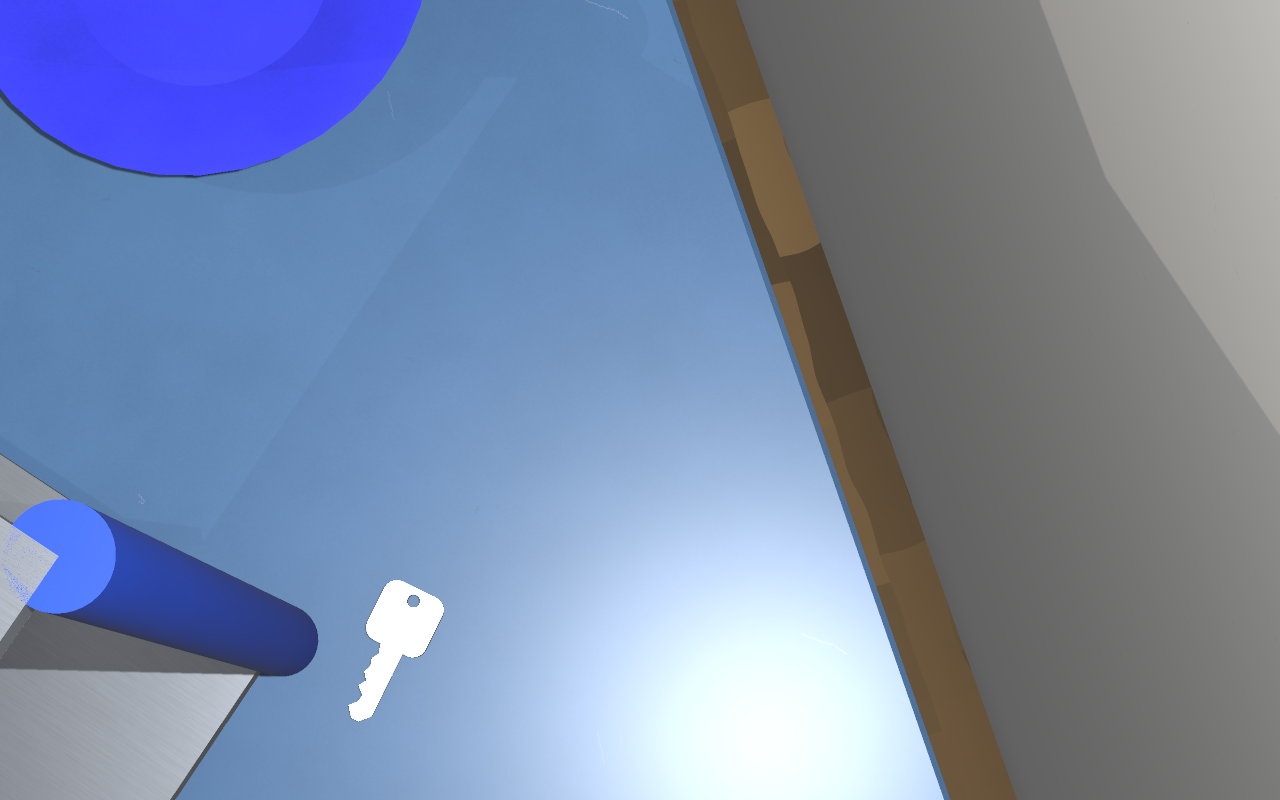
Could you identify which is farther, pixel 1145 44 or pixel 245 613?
pixel 1145 44

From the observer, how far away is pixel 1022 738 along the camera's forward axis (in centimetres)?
148.9

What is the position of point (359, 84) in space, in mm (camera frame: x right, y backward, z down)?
(-86, -751, -97)

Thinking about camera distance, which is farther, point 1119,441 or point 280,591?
point 1119,441

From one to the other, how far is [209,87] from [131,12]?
35mm

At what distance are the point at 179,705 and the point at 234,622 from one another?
5.56 inches

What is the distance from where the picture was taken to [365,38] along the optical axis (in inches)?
29.84

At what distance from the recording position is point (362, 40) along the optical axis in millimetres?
758

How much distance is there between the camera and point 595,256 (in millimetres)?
761

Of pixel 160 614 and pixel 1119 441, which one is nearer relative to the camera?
pixel 160 614

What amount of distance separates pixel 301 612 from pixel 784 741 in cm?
15.0

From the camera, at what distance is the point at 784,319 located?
164.9 cm

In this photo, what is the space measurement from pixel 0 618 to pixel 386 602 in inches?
11.03

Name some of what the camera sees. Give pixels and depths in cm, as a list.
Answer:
- key [395,639]: 74.1 cm

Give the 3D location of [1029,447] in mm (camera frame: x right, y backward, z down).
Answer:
(186, -1168, 23)

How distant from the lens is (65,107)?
2.474 ft

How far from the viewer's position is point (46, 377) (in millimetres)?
757

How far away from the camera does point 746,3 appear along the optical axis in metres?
1.634
